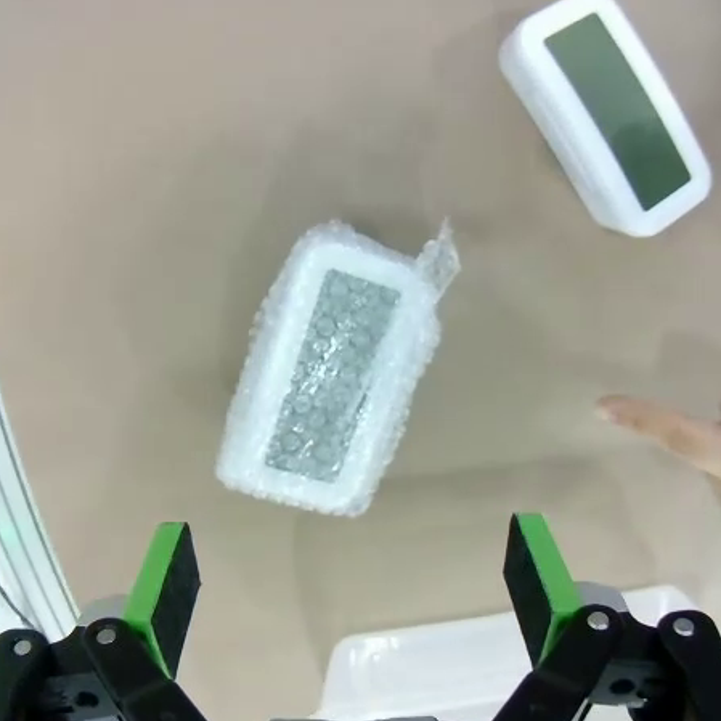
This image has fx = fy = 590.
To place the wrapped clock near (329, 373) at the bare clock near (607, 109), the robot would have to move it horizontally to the right in the image.
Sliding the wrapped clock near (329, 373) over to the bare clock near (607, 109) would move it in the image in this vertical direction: up.
